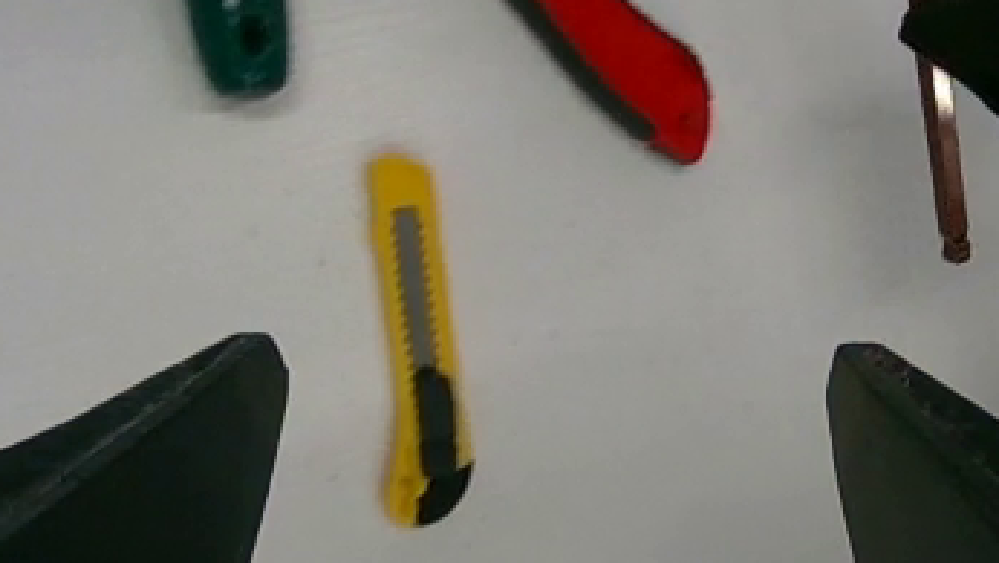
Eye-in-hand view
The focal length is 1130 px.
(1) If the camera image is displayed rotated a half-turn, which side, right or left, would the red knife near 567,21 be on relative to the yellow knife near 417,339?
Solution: left
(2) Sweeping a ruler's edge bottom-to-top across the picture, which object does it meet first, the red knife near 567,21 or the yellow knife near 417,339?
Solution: the yellow knife
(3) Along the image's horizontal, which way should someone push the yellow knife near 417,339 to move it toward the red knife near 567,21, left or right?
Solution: right
